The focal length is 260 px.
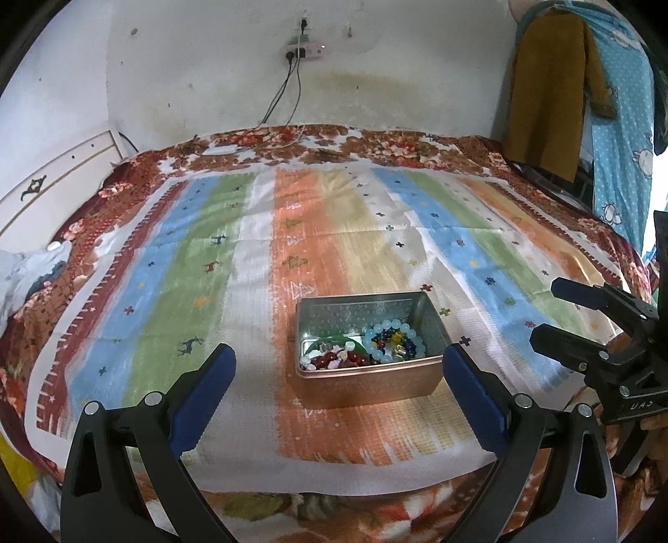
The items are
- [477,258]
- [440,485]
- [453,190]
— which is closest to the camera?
[440,485]

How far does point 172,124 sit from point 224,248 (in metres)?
0.953

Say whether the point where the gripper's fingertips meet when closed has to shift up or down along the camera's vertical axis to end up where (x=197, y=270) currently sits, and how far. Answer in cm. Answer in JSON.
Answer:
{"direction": "up", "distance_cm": 4.4}

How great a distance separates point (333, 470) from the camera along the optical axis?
0.530ft

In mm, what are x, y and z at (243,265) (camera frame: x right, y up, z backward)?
(-151, 16, -388)

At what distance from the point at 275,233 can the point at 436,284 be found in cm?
30.2

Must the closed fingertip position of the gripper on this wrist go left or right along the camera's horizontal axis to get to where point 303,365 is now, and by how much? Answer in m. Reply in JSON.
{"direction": "left", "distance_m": 0.034}

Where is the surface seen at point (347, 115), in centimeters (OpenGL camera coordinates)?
(4.4, 73.4, -101.5)

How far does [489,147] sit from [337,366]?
52.19 inches

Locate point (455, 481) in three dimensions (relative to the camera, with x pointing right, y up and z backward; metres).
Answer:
(0.101, -0.178, -0.151)

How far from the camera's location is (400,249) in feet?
1.471

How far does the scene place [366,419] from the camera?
216 mm

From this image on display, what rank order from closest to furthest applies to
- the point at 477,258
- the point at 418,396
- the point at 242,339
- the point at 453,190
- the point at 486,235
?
the point at 418,396 < the point at 242,339 < the point at 477,258 < the point at 486,235 < the point at 453,190

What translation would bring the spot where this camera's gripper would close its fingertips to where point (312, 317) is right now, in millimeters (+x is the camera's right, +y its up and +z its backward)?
(-27, -9, -140)

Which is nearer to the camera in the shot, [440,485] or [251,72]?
[440,485]

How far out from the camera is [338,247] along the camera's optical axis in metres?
0.445

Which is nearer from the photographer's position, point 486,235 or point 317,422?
point 317,422

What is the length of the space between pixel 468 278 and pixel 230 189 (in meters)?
0.613

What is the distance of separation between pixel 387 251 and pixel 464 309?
172mm

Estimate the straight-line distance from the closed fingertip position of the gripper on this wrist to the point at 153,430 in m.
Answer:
0.097

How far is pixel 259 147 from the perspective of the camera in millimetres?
894

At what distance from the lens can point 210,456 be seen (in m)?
0.164

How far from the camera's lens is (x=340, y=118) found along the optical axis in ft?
3.337

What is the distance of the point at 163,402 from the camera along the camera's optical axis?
60mm

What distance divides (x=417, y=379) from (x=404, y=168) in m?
0.813

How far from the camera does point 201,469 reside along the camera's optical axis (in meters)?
0.147

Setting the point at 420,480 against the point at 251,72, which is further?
the point at 251,72
